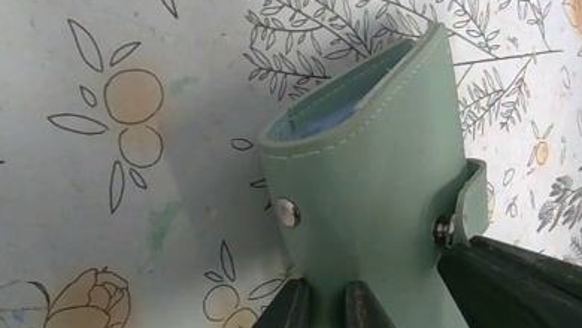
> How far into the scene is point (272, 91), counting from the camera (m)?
around 0.15 meters
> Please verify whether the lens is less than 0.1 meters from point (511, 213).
no
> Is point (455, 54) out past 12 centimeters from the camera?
yes
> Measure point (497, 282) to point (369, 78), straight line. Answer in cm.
around 6 centimeters
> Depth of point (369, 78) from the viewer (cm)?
around 16 centimeters
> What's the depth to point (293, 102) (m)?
around 0.16 meters
